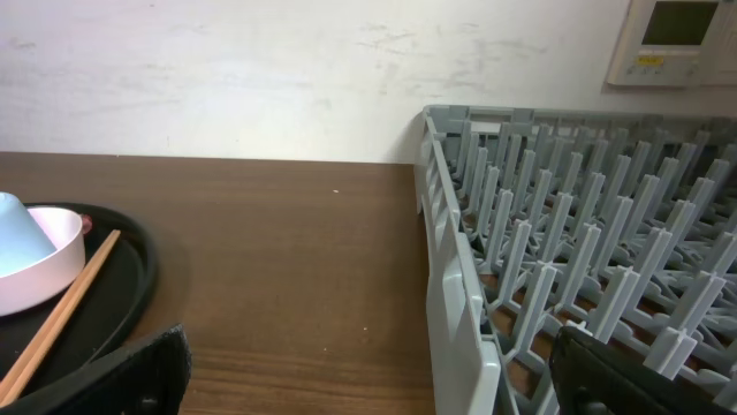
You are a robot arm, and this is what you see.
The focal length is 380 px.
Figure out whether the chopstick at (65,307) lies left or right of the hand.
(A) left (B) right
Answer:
(A) left
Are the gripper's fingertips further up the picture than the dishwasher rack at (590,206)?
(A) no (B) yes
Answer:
(A) no
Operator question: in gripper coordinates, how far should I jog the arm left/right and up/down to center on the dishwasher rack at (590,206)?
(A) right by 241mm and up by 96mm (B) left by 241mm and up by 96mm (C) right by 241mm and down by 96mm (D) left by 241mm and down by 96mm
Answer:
(C) right by 241mm and down by 96mm
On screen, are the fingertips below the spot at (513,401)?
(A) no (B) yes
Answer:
(A) no
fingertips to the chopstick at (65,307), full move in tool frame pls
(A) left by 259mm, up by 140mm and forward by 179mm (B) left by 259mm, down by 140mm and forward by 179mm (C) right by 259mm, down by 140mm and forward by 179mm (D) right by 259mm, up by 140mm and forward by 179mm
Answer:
(B) left by 259mm, down by 140mm and forward by 179mm
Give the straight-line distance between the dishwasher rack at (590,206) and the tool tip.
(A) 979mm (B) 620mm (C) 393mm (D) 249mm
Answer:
(C) 393mm
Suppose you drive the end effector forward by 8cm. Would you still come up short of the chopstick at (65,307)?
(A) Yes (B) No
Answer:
(A) Yes
